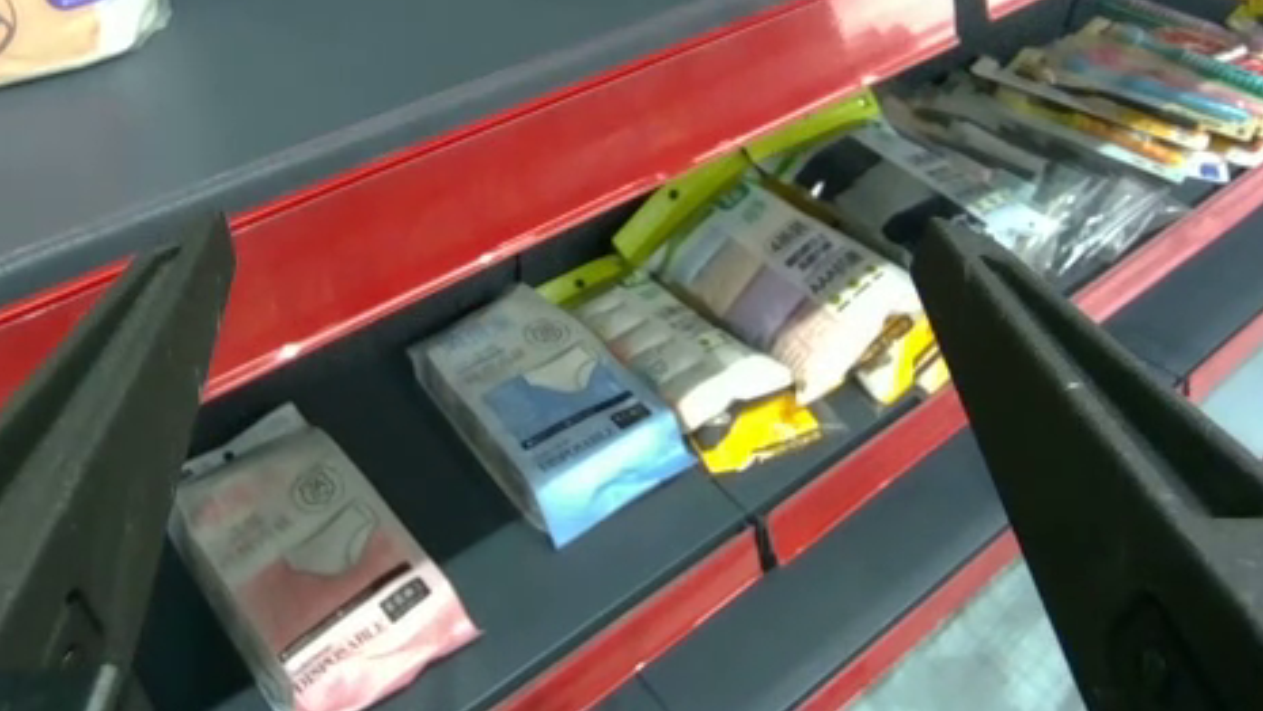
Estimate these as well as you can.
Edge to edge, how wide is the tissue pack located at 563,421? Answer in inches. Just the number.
4.9
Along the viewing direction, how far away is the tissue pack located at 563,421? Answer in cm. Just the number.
63.1
